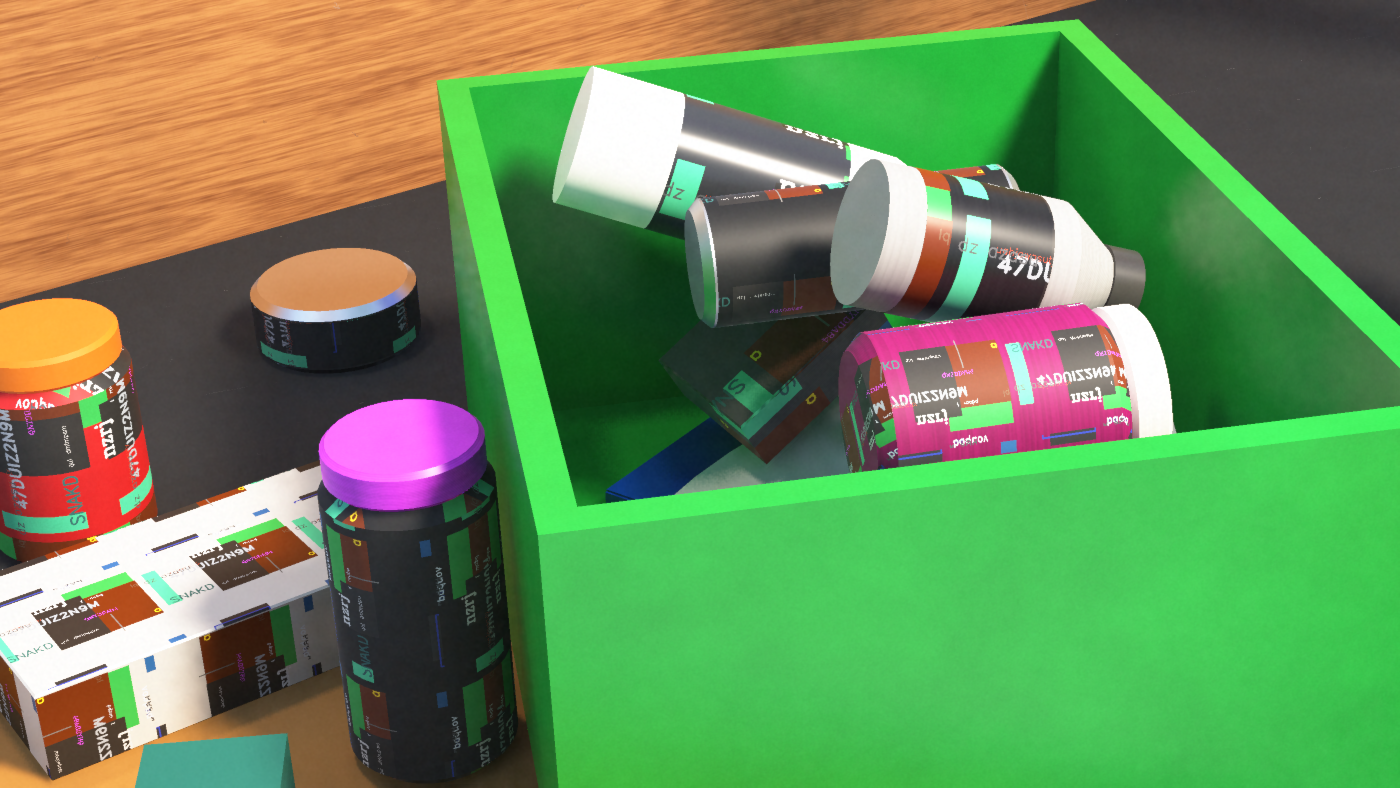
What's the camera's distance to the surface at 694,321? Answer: 1071 mm
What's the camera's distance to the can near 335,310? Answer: 1120 mm
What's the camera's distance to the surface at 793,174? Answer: 943 mm
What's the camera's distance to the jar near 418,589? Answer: 785 mm
